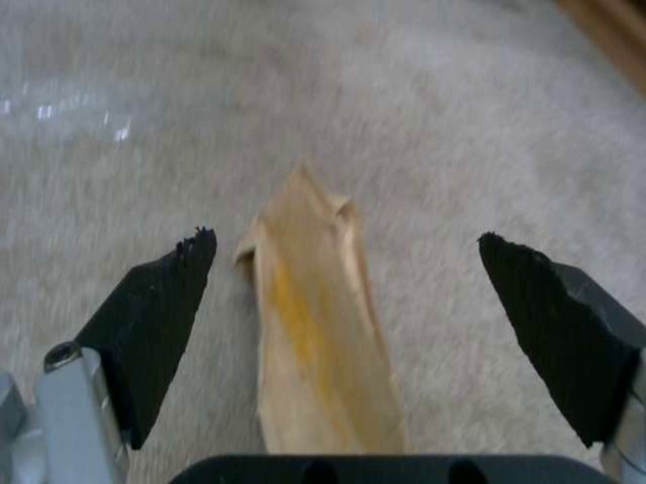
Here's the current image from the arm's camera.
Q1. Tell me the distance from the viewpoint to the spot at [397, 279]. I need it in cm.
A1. 27.6 cm

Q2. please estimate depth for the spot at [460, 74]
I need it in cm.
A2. 48.7 cm

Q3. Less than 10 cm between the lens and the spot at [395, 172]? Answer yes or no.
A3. no

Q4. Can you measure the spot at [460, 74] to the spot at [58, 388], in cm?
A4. 53.8 cm

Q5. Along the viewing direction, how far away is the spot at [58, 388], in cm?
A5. 6.2 cm

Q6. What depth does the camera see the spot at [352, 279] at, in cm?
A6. 18.7 cm

